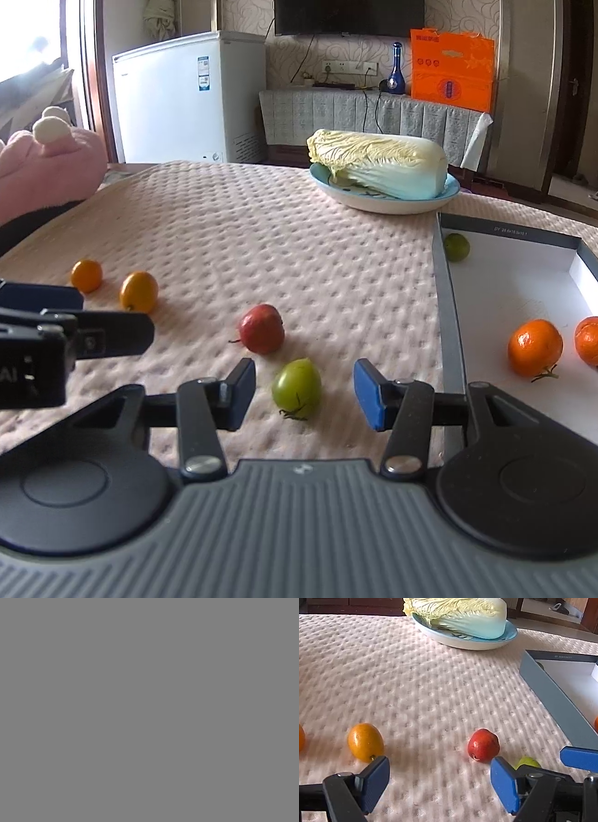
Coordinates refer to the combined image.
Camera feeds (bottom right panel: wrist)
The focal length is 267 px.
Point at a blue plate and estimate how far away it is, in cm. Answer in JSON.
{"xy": [507, 638], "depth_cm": 45.2}
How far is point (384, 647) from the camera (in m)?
0.433
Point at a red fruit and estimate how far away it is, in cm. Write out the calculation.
Position in the image: (483, 745)
Edges: (475, 760), (492, 732)
Apparent span = sqrt((492 - 475)^2 + (760 - 732)^2) = 33 px
Actual span ≈ 3.1 cm
Depth = focal length * actual span / apparent span = 267 * 3.1 / 33 = 25.1 cm
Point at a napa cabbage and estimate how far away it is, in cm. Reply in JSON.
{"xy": [459, 610], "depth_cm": 45.8}
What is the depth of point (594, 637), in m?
2.378
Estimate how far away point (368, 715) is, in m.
0.293
